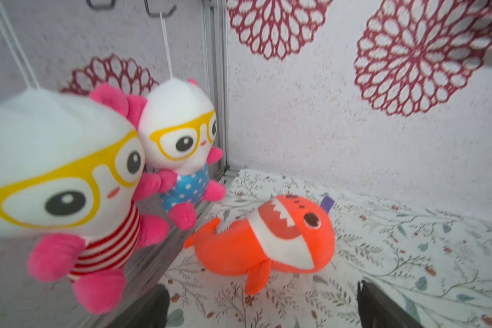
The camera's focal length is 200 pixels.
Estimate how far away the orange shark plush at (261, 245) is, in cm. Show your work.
True size ≈ 17.6 cm
Opposite edges: (205, 266), (330, 221)
Size in pixels = √((330 − 205)² + (266 − 221)²) = 133 px
Depth = focal length × true size / size in pixels = 200 × 17.6 / 133 = 26.5 cm
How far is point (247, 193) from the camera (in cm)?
43.8
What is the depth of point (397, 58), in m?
0.354
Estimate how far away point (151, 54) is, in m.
0.299
